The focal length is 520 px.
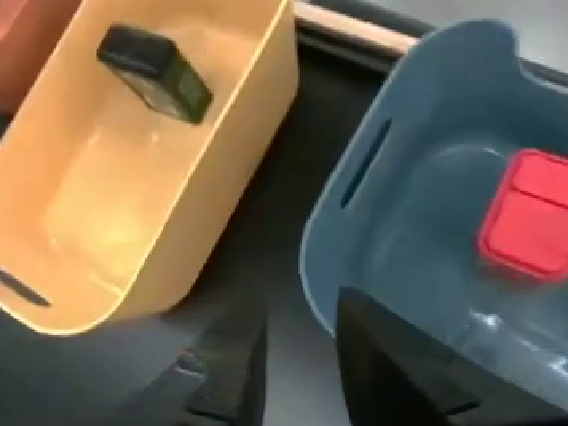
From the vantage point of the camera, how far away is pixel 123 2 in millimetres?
417

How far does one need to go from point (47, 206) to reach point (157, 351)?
0.16m

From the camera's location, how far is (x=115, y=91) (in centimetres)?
44.9

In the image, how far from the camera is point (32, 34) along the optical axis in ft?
1.40

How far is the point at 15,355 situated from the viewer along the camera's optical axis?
1.380 ft

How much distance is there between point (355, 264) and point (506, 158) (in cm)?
12.9

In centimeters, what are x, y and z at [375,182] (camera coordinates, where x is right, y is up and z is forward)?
(5.6, 1.9, 32.6)

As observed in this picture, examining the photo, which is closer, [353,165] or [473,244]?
[353,165]

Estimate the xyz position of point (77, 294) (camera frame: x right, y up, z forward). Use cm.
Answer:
(-15.1, -5.9, 37.1)

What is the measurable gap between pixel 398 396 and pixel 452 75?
0.878 feet

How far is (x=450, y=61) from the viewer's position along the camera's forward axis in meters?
0.29

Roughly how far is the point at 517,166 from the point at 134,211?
285 millimetres

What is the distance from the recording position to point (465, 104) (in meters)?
0.33

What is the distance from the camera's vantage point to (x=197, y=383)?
6.5 cm

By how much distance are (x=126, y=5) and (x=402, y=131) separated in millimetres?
255

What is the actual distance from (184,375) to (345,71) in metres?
0.38

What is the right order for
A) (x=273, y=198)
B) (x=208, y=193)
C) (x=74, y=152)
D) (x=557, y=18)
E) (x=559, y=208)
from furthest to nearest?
(x=557, y=18), (x=74, y=152), (x=273, y=198), (x=208, y=193), (x=559, y=208)

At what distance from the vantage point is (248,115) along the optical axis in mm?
327

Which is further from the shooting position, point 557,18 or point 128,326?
point 557,18

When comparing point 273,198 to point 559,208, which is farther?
point 273,198

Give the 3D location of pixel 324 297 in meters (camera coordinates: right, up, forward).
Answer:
(0.021, -0.045, 0.275)

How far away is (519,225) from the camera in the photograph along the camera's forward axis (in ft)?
0.91

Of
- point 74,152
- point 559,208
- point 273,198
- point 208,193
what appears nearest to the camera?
point 559,208
